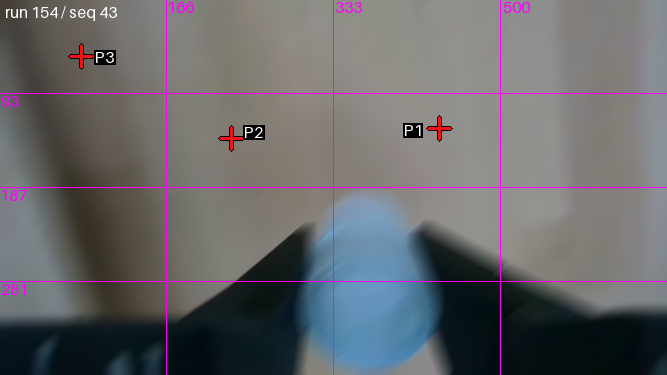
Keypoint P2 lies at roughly 7.1 inches from the camera.
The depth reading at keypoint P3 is 6.7 inches.
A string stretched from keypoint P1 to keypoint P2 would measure 4.5 inches.
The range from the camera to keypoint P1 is 7.4 inches.
